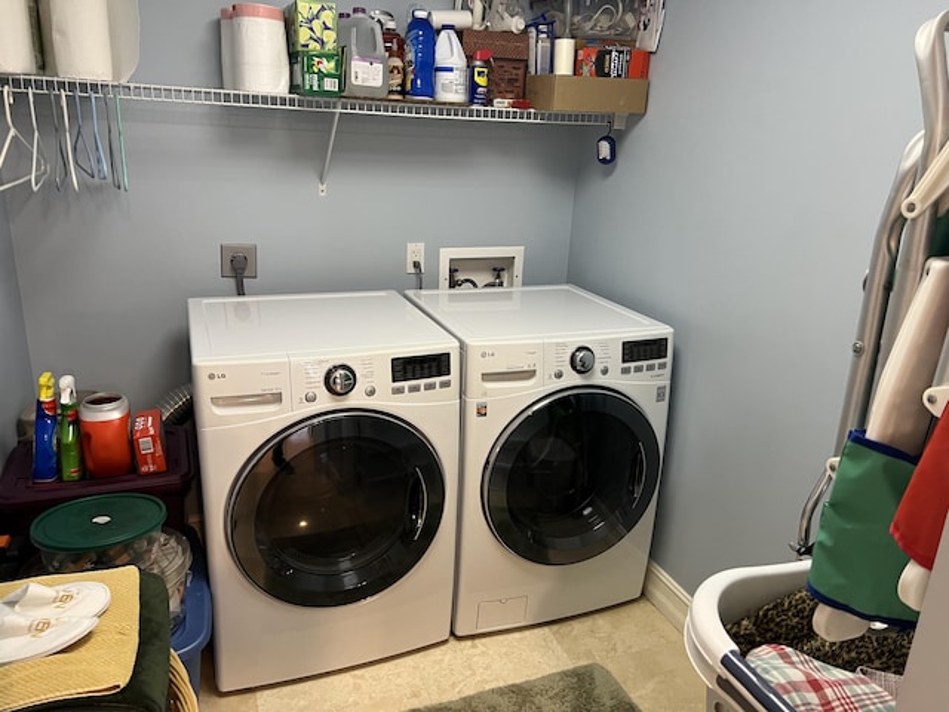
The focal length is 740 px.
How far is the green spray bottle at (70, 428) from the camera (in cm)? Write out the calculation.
Opposite edges: (65, 375), (72, 481)
Physical size ≈ 25.7 cm
Size in the image = √((72 − 65)² + (481 − 375)²) = 106 px
Depth = focal length × physical size / size in the image = 740 × 25.7 / 106 = 179.4 cm
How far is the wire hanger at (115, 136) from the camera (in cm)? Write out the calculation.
Opposite edges: (111, 93), (121, 191)
Physical size ≈ 27.4 cm
Size in the image = √((121 − 111)² + (191 − 93)²) = 99 px
Depth = focal length × physical size / size in the image = 740 × 27.4 / 99 = 204.8 cm
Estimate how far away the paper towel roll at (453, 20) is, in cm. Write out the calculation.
Opposite edges: (429, 19), (472, 19)
Physical size ≈ 12.7 cm
Size in the image = 472 − 429 = 43 px
Depth = focal length × physical size / size in the image = 740 × 12.7 / 43 = 218.6 cm
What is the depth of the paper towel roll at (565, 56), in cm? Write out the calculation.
Opposite edges: (564, 37), (563, 75)
Physical size ≈ 11.1 cm
Size in the image = √((564 − 563)² + (75 − 37)²) = 38 px
Depth = focal length × physical size / size in the image = 740 × 11.1 / 38 = 216.2 cm
